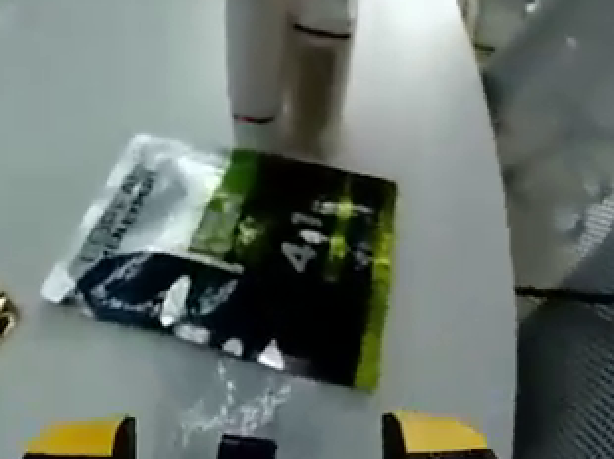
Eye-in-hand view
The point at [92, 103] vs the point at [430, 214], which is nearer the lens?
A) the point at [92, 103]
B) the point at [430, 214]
B
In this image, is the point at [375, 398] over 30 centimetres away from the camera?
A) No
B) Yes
A
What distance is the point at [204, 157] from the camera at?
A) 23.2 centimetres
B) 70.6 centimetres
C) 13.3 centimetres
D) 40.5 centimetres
A
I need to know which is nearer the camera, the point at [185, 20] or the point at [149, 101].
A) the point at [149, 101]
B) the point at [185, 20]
A
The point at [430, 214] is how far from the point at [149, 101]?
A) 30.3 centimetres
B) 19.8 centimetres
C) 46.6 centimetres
B
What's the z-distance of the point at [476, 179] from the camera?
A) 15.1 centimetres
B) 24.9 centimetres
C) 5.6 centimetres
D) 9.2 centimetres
B
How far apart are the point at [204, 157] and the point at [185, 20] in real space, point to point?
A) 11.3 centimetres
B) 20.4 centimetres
B
